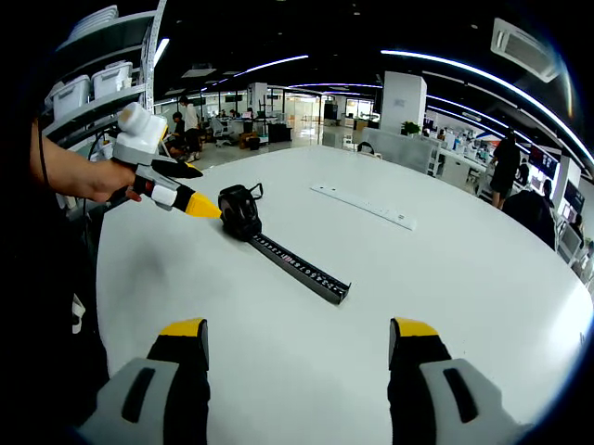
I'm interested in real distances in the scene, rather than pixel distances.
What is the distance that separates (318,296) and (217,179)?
0.530 metres

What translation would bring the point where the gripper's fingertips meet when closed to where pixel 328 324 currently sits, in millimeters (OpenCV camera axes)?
(29, 50, 86)

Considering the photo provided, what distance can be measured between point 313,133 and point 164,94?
16.524ft

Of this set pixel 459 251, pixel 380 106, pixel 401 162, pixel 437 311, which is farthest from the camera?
pixel 380 106

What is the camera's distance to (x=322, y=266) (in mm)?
292

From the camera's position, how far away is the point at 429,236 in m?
0.364

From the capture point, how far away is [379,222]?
400mm

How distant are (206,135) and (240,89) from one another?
2.038 m

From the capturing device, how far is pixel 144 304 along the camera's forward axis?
202 mm

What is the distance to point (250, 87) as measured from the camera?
481.3cm

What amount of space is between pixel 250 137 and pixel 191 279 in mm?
4508

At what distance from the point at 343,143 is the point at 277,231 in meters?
4.758

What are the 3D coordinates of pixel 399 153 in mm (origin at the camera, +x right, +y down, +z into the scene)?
(543, -415, 918)

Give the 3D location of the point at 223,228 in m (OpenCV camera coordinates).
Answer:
(-0.152, -0.001, 0.367)

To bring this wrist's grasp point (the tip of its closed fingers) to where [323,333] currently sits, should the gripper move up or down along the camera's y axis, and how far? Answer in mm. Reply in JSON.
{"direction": "down", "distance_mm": 57}

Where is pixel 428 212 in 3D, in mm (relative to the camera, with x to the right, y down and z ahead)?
(353, -45, 457)

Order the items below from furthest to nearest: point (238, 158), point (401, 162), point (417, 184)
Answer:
point (238, 158)
point (401, 162)
point (417, 184)

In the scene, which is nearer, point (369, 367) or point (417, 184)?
point (369, 367)

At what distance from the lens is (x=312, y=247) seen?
32.8 cm

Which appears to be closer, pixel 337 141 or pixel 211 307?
pixel 211 307

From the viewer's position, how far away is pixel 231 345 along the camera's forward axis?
18.0 centimetres

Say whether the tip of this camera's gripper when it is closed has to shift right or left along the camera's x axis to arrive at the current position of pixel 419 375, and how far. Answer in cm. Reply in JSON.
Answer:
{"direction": "right", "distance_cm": 4.4}

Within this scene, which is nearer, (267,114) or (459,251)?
(459,251)

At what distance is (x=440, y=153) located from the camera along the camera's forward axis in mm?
2291

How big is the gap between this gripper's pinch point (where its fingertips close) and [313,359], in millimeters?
90

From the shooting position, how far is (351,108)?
4948 mm

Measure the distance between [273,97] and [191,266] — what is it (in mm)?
6194
